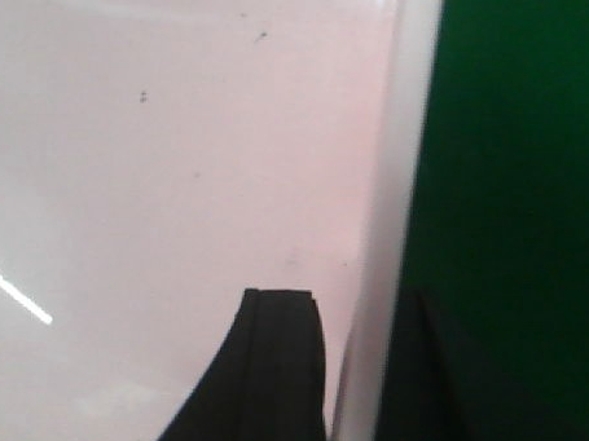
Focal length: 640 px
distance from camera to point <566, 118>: 0.380 m.
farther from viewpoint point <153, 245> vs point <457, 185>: Point <457, 185>.
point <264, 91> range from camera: 0.232 m.
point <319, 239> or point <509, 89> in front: Point <319, 239>.
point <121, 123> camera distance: 0.212 m.
